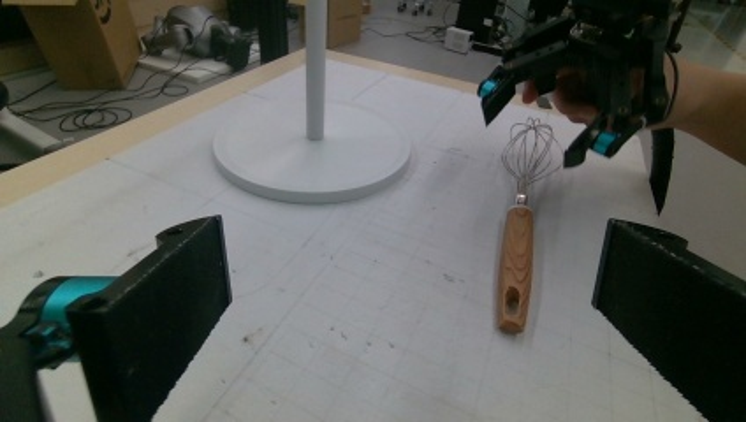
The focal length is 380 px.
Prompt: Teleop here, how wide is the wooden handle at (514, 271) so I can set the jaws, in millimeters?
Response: 24 millimeters

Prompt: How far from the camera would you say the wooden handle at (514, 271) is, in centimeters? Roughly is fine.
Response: 27 centimeters

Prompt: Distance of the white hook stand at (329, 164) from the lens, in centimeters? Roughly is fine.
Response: 38 centimeters

